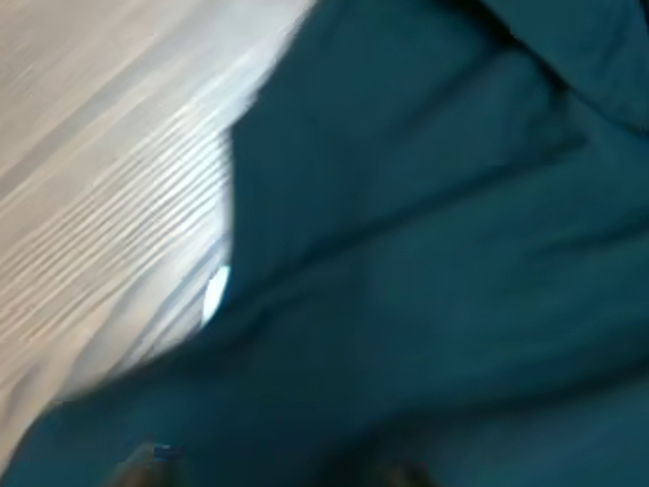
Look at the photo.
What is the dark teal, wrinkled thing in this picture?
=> A piece of fabric, possibly a garment
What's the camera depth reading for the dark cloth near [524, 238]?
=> 0.321 meters from the camera.
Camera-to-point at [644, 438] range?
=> Roughly 0.315 meters from the viewpoint.
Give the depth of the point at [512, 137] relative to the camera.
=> It's 0.324 meters away.
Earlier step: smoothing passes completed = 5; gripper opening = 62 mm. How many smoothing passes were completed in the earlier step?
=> 5 passes
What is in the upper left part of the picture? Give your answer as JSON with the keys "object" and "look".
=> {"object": "wooden surface", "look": "light brown with streaky grain"}
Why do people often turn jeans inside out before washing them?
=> It helps keep the color on the outside from fading and reduces wear on the fabric.
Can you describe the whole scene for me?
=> A dark teal piece of fabric with soft folds lies over a light wooden surface with visible grain. Light reflects off the wood near the edge of the fabric. The picture is rather blurry, and there are small dark, indistinct shapes along the bottom edge.
